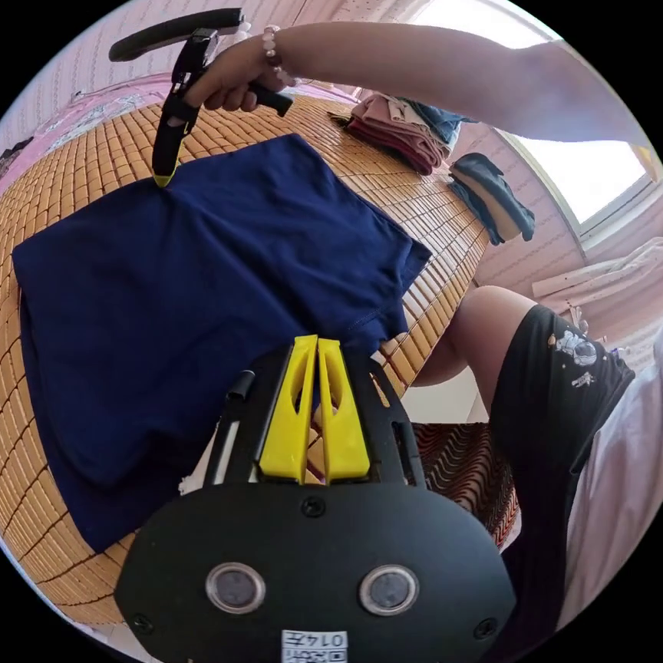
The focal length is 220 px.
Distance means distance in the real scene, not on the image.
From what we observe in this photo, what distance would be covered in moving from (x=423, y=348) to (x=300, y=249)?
0.544ft

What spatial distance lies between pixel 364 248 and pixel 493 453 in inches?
12.72

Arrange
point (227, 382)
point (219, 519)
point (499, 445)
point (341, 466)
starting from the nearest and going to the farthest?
point (219, 519), point (341, 466), point (227, 382), point (499, 445)

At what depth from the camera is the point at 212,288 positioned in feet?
0.49

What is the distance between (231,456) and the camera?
0.06m

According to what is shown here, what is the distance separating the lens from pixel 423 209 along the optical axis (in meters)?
0.37

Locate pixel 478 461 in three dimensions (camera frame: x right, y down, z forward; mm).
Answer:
(210, 180, 230)

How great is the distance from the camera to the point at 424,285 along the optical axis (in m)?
0.27

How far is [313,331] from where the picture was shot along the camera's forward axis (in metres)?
0.17

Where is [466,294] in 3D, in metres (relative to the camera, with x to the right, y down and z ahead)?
(0.254, -0.071, 0.358)

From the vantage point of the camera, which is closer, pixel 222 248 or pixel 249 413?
pixel 249 413

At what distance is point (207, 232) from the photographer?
0.16 meters

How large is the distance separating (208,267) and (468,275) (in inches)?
16.16

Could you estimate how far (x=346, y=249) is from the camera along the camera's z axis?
222mm

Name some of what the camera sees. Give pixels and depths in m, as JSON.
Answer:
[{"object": "navy short sleeve shirt", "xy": [204, 268], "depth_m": 0.153}, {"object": "dark garment", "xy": [492, 192], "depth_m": 0.452}]

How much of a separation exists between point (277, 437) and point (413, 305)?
216 mm

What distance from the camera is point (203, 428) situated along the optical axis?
0.12m

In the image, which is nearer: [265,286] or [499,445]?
[265,286]
